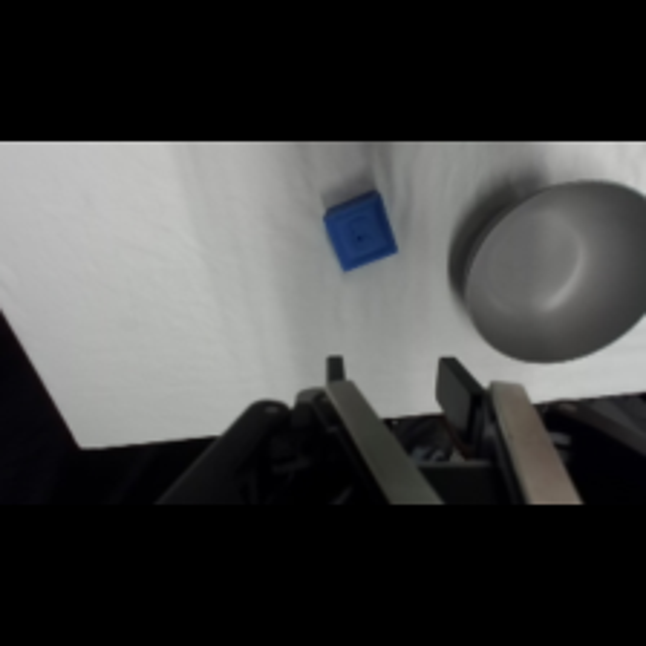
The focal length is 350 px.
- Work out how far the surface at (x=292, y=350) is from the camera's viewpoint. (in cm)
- 43.5 cm from the camera.
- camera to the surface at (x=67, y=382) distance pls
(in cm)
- 47.1 cm from the camera.
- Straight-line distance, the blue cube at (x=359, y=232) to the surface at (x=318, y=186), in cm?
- It's about 7.3 cm.
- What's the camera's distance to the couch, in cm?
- I can't spot any couch.
